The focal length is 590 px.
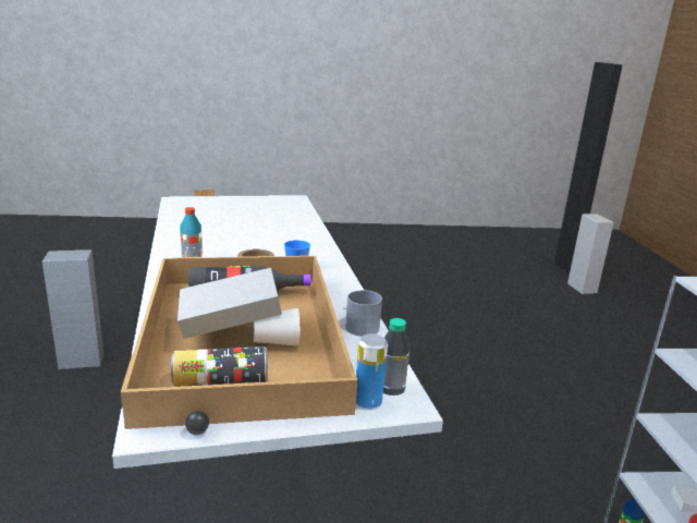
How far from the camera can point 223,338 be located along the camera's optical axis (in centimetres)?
129.8

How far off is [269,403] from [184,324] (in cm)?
28.5

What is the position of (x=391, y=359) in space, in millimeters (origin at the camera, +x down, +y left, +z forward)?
(184, -81, 1107)

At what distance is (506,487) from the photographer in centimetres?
215.7

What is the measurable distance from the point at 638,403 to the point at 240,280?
129.4cm

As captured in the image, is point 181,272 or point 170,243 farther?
point 170,243

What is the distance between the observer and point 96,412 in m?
2.43

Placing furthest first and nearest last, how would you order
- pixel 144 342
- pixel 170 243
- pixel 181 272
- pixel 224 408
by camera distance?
pixel 170 243 > pixel 181 272 > pixel 144 342 > pixel 224 408

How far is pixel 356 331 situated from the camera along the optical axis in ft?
4.41

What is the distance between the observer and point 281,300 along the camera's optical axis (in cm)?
149.0

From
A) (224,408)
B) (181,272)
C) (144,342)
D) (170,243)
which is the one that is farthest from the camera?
(170,243)

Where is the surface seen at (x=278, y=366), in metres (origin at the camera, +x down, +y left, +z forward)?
(0.215, 0.144, 1.204)

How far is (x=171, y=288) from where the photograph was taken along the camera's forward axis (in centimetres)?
152.0

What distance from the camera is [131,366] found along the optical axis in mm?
1046

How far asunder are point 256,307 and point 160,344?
22.9cm

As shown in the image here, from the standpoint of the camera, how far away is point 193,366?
109.3cm

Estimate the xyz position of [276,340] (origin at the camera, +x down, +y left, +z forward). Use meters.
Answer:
(0.167, 0.153, 1.246)

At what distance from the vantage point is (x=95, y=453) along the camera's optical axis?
2202 millimetres

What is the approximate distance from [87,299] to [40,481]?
81.4cm

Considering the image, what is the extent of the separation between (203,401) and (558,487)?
65.34 inches

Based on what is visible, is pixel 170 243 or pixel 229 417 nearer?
pixel 229 417

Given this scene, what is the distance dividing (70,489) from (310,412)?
142.1cm
